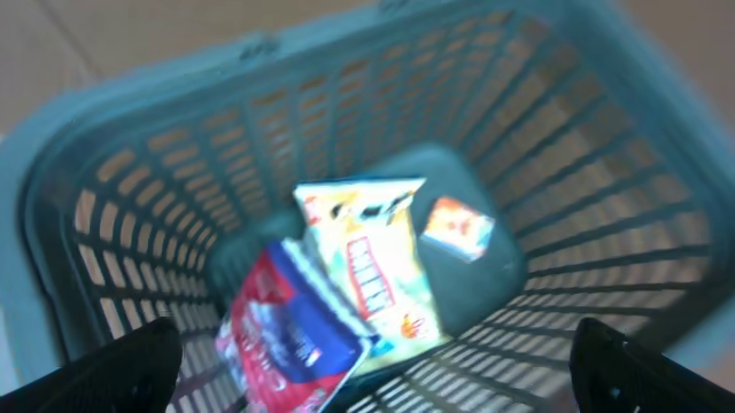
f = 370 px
The spot at pixel x=204, y=373 and the red-and-purple packet at x=281, y=333 are 0.25m apart.
The distance from the camera to the spot at pixel x=285, y=130 is 0.31m.
Relative to the camera, the spot at pixel x=204, y=373 sits at a depth of 0.08m.
In camera coordinates, the spot at pixel x=157, y=86 has a depth of 0.22m.
Between the yellow snack packet at x=368, y=259 and the spot at pixel x=451, y=387, the one more in the foreground is the spot at pixel x=451, y=387.
The red-and-purple packet at x=281, y=333 sits 0.31m from the camera.
Relative to the grey basket at x=105, y=172, the spot at pixel x=541, y=169 is further back by 0.16m.
